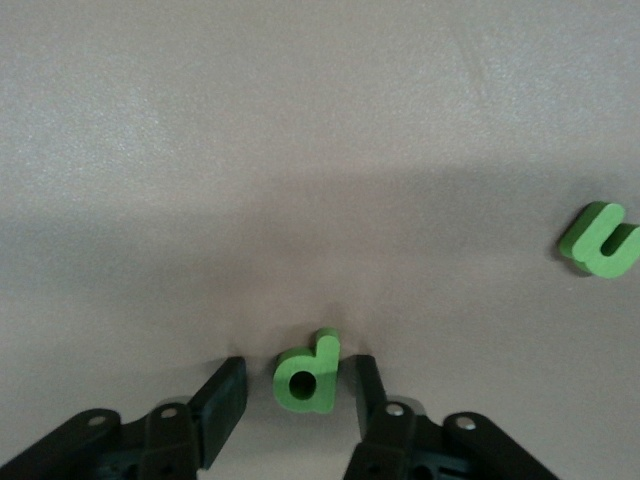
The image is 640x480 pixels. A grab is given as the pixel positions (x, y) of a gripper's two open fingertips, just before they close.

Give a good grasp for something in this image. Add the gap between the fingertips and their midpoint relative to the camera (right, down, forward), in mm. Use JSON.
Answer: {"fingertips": [[247, 359], [364, 371]], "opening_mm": 45, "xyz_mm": [-7, 47, 150]}

